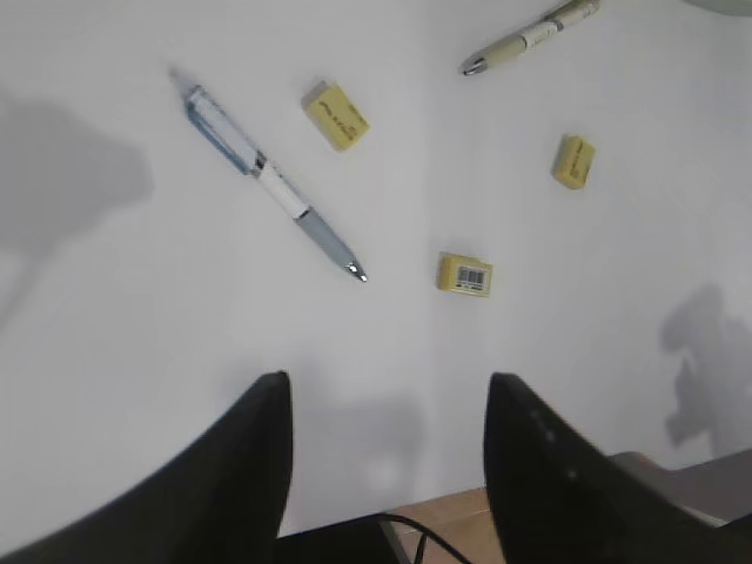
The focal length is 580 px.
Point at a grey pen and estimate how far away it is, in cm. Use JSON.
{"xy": [205, 112], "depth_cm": 29.0}
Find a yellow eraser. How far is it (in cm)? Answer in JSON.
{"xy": [578, 153], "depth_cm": 40.5}
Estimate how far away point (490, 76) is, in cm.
38.1
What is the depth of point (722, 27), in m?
0.501
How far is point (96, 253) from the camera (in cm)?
27.0
